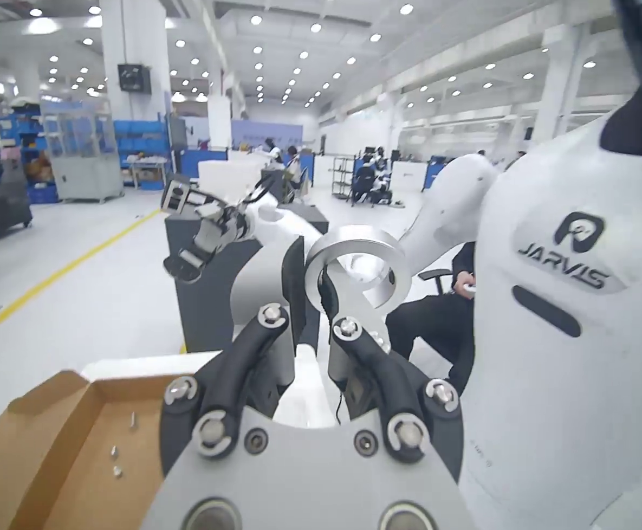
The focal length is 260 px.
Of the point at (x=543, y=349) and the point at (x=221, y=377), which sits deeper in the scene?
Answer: the point at (x=543, y=349)
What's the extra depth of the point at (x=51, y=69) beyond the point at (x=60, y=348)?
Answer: The gap is 10.4 feet.
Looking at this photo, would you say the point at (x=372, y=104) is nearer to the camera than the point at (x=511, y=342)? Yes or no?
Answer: no
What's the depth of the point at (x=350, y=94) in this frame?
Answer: Its depth is about 22.9 feet.
